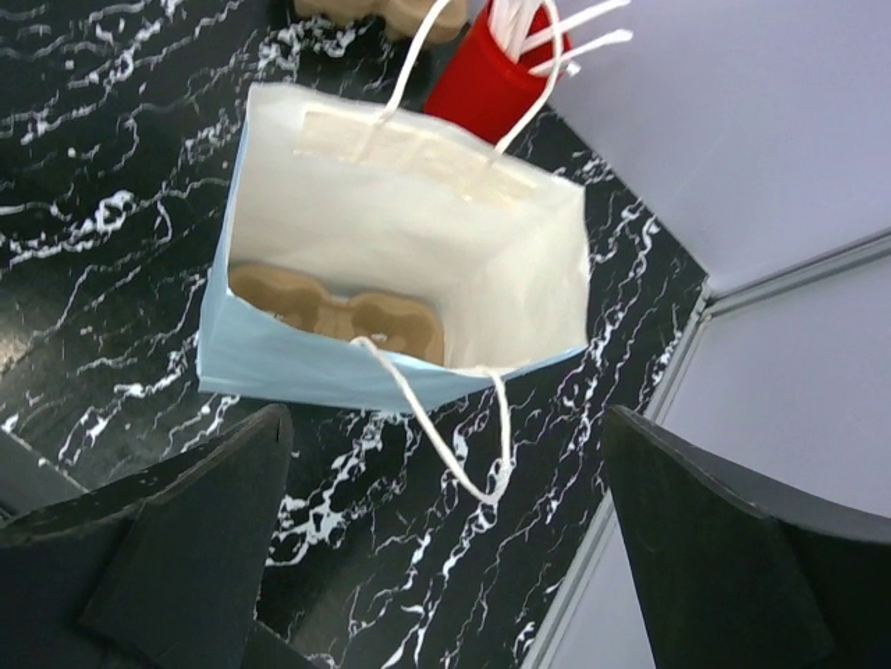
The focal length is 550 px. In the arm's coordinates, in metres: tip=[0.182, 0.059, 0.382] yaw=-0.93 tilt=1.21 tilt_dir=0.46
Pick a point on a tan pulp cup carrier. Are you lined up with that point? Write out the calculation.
Tan pulp cup carrier: at (400, 324)
Going straight down, the gripper lands at: (264, 479)
Offset right in the image ≈ 0.111 m
Offset up in the image ≈ 0.151 m
Image right, in the arm's axes = (cos(yaw), sin(yaw)) = (cos(-0.93), sin(-0.93)) = (0.598, -0.802)
Image up, in the arm's axes = (-sin(yaw), cos(yaw)) = (0.802, 0.598)
Move = offset right × image right + offset up × image up = 0.111 × (0.598, -0.802) + 0.151 × (0.802, 0.598) = (0.187, 0.001) m
Target = tip + move = (0.182, 0.059) + (0.187, 0.001) = (0.369, 0.060) m
Distance to move = √(0.187² + 0.001²) = 0.187 m
Lined up (within 0.02 m)? 0.187 ≥ 0.02, so no
